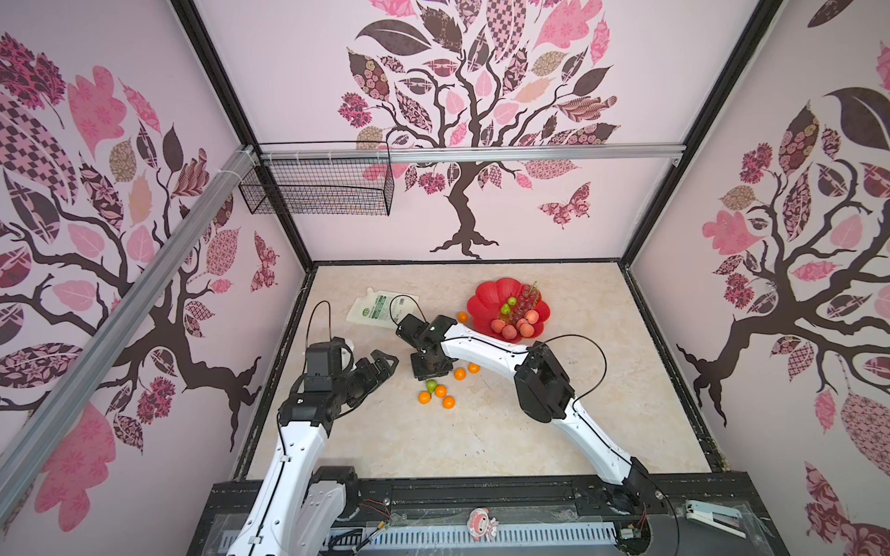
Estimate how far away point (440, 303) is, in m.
1.12
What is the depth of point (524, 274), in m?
1.21
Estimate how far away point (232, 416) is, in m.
0.85
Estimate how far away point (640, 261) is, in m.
1.23
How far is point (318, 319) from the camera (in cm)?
108.0
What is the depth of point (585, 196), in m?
1.10
